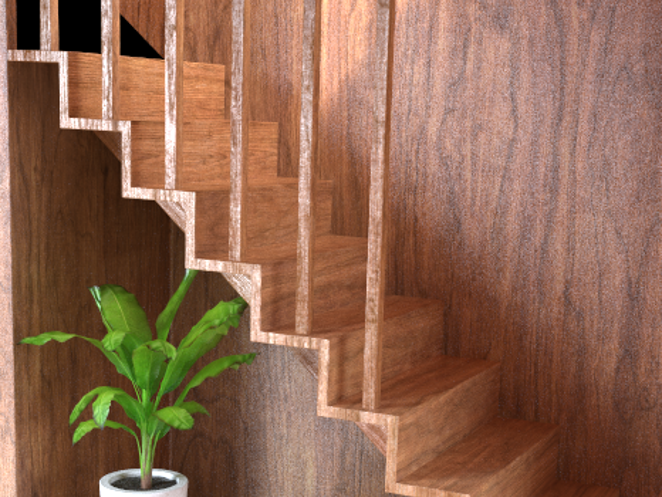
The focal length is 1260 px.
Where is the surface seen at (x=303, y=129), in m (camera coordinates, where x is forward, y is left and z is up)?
(3.27, 0.07, 0.30)

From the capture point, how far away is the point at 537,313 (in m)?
3.86

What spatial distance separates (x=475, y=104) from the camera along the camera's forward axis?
153 inches

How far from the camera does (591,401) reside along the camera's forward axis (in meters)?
3.81

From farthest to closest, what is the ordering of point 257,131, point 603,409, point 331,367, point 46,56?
point 257,131 → point 603,409 → point 46,56 → point 331,367

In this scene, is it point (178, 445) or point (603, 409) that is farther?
point (178, 445)

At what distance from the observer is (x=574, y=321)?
3.81 metres

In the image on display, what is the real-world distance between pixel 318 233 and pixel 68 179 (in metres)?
0.79

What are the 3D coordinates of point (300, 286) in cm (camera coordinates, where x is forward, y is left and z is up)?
(331, 8, -10)

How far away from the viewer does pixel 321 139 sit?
13.6ft

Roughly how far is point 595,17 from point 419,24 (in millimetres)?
552

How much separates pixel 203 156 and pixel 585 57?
1163 millimetres

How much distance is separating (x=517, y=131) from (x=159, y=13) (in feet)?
4.34

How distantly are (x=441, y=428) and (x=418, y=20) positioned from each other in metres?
1.29

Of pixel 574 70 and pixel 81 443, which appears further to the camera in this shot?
pixel 81 443

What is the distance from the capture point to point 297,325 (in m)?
3.33

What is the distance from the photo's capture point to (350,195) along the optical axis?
410cm

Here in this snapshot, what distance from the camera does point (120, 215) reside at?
4138 mm

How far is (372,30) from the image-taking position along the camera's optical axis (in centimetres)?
402

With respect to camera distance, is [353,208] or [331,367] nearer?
[331,367]

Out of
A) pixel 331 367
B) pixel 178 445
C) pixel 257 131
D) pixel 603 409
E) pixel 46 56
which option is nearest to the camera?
pixel 331 367

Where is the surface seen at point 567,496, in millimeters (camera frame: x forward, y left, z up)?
(3706, -710, -743)

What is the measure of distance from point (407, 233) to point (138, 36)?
122cm
